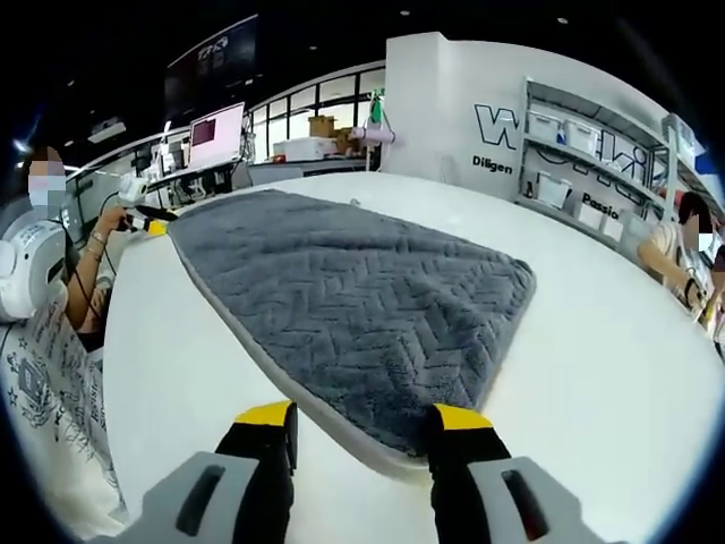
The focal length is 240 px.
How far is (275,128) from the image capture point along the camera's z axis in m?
4.607

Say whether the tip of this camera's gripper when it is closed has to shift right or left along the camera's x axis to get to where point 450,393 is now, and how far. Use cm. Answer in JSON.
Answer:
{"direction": "right", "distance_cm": 4.0}

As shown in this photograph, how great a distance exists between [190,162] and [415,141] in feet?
7.854

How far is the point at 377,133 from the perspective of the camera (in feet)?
6.801

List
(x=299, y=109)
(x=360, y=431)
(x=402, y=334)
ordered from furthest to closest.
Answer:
(x=299, y=109) > (x=402, y=334) > (x=360, y=431)

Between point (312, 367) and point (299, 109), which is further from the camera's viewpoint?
point (299, 109)

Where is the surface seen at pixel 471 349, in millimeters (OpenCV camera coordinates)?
(76, 42, 152)

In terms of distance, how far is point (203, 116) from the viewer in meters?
0.676

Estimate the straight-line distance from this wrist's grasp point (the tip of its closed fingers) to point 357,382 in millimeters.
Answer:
16

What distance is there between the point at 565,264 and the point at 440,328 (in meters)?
0.359

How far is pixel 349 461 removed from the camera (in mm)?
99

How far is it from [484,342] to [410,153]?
9.377ft

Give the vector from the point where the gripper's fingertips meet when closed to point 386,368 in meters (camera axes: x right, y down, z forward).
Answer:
(0.003, -0.007, 0.015)

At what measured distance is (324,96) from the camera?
341.3 centimetres

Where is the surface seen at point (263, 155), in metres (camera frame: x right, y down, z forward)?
(-2.647, -3.578, 5.230)

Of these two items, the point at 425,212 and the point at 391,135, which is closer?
the point at 425,212

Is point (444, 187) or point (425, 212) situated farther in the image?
point (444, 187)

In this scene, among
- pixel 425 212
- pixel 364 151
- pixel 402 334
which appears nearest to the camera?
pixel 402 334

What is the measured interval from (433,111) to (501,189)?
3.828ft

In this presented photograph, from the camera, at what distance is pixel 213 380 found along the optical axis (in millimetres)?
131

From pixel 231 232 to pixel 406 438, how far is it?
35.8 cm

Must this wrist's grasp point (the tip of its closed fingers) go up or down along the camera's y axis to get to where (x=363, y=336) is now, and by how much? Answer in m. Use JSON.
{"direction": "up", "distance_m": 0.023}

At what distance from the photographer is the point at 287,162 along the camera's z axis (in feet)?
7.067

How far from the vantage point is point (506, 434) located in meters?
0.105

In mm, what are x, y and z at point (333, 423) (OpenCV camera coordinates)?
(-16, 73, 117)

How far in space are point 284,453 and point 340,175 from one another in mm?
1103

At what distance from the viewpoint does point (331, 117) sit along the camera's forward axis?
2389 millimetres
